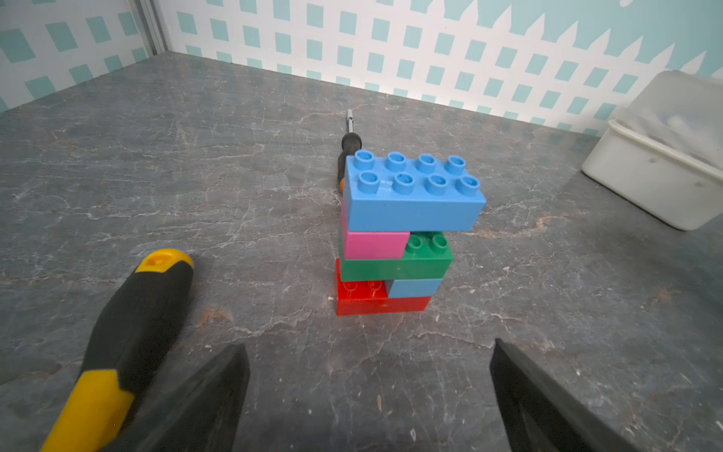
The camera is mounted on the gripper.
Prompt: How far off is the top blue brick at <403, 195> from the fingertips in each gripper direction? Give it in inches. Reply in plain English.
Response: The fingertips will meet the top blue brick at <403, 195> after a gripper-frame move of 0.7 inches to the right, 1.9 inches up and 1.6 inches forward.

Prompt: How much space is there between your fingertips and the short square blue lego brick at <400, 287>? Give it in inches. Reply in plain English.
Response: The short square blue lego brick at <400, 287> lies roughly 2.6 inches from the fingertips.

Prompt: Please report the left/right offset of the screwdriver at <136, 328> from the gripper. Give it in inches. Reply in plain English.
Response: The side-to-side move that centers the gripper on the screwdriver at <136, 328> is 4.2 inches to the left.

